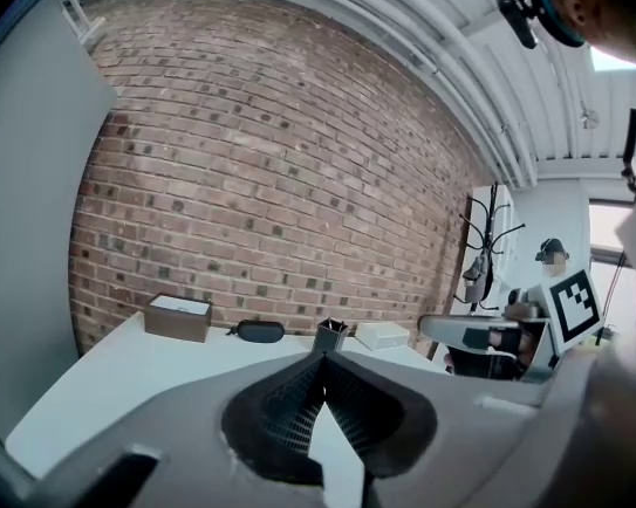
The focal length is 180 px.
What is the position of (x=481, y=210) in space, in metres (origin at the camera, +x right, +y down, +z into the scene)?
(1.243, -0.356, 1.038)

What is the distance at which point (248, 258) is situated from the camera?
24.32 inches

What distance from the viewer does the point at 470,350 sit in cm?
12.3

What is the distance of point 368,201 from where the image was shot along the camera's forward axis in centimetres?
79.4

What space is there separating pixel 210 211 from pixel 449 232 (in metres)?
1.425

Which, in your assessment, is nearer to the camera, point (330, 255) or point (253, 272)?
point (253, 272)

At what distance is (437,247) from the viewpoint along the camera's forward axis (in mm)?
1052

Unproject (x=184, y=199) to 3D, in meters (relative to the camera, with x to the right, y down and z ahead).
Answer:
(-0.452, -0.190, 0.513)

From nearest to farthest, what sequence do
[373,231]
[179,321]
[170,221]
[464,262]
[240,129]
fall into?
[179,321], [170,221], [240,129], [373,231], [464,262]

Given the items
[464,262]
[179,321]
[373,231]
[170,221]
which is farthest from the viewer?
[464,262]

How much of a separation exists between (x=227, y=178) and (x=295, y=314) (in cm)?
58.1

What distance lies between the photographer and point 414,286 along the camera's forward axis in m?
0.987

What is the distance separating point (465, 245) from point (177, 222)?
186.5 centimetres

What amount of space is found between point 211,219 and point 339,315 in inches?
26.01

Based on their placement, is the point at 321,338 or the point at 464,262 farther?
the point at 464,262

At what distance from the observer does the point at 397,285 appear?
923 mm

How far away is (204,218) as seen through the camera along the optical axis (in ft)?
1.793

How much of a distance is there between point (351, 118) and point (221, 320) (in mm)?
1033

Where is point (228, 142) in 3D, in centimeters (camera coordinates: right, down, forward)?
(-31.9, -40.4, 54.6)

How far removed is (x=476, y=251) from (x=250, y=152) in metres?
1.489

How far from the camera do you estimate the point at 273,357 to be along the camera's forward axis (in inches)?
19.88

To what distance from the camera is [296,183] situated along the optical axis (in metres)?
0.659

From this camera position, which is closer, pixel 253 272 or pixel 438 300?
pixel 253 272
